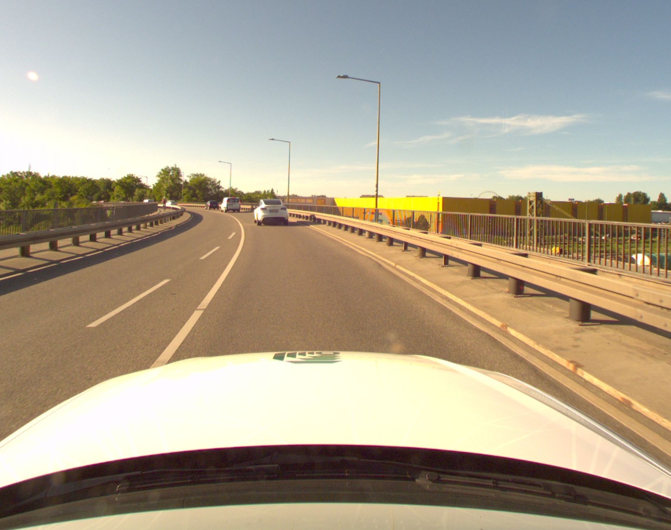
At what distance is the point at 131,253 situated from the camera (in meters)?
11.8

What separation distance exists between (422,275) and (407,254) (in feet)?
8.53

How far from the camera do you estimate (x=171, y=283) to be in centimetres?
744

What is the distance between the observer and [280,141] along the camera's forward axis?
47000 millimetres

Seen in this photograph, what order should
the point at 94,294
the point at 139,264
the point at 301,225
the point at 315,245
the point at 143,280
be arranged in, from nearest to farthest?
the point at 94,294
the point at 143,280
the point at 139,264
the point at 315,245
the point at 301,225

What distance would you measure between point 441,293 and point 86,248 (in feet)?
36.3

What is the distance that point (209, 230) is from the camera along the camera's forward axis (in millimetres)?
20828

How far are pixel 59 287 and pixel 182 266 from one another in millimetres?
2641

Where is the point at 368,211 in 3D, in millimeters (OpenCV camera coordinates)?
(1921, -3220, 24651)

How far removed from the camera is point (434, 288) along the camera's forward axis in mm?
7034

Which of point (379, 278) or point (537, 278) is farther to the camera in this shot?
point (379, 278)

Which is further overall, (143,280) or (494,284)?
(143,280)

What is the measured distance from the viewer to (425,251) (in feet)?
35.7

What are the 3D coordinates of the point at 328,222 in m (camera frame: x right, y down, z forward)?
(-0.47, -2.39, 23.19)

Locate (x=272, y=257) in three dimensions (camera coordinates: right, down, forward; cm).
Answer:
(-166, -21, 1068)

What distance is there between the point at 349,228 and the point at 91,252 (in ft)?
38.1

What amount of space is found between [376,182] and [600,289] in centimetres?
2038

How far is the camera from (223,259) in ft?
33.9

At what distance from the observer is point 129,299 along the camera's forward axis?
6.25 meters

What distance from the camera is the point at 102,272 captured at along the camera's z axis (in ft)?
27.2

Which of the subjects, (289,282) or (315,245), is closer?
(289,282)

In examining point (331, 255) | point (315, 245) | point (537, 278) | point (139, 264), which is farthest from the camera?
point (315, 245)

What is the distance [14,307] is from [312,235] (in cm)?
1223
